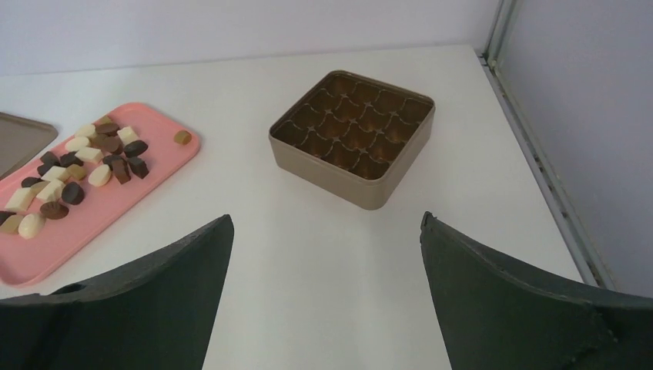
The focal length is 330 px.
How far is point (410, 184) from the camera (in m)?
0.456
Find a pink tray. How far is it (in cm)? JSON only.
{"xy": [32, 257], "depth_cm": 43.2}
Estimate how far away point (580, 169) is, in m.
0.436
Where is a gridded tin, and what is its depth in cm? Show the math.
Location: (349, 135)
Opposite edges: (295, 103), (413, 161)
Size in pixels = sqrt((413 - 295)^2 + (161 - 103)^2) = 131 px
Actual size: about 19.1 cm
Distance from the camera = focal length * actual size / size in pixels = 330 * 19.1 / 131 = 48.1 cm
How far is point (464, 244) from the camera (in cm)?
10.5
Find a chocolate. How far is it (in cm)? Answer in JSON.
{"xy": [73, 192], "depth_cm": 47.4}
